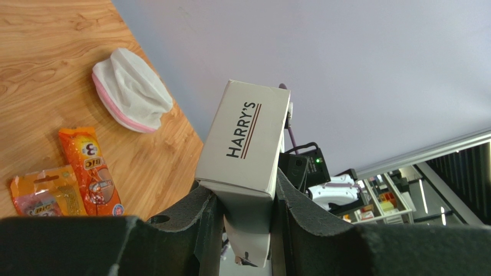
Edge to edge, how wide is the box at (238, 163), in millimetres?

31

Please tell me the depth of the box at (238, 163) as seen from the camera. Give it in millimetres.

97

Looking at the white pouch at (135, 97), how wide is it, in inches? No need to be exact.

6

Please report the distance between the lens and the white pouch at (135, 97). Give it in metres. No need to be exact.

0.47

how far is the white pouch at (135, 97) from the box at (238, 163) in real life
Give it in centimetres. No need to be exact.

44

